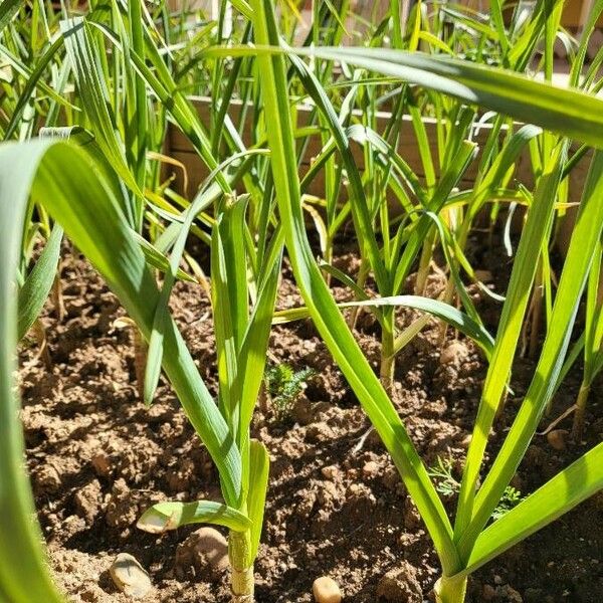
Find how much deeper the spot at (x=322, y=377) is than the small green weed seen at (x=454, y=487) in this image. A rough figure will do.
0.14m
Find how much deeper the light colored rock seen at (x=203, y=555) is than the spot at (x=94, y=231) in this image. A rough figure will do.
0.26m
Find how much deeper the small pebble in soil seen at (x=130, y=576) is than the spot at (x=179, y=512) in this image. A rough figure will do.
0.17m
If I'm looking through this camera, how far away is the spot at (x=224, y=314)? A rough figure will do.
0.72m
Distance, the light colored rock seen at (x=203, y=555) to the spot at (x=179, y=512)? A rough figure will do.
0.20m
